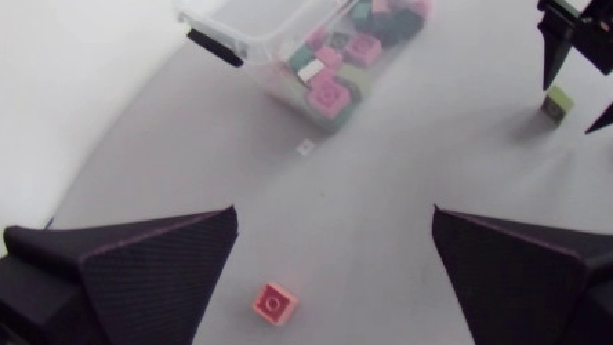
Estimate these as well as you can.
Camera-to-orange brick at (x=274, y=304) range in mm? About 287 millimetres.
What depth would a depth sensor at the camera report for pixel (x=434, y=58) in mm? About 344 millimetres.
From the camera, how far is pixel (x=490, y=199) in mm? About 264 millimetres.
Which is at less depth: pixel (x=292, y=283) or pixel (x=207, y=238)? Pixel (x=207, y=238).
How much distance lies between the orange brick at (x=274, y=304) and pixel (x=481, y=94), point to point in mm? About 314 millimetres.
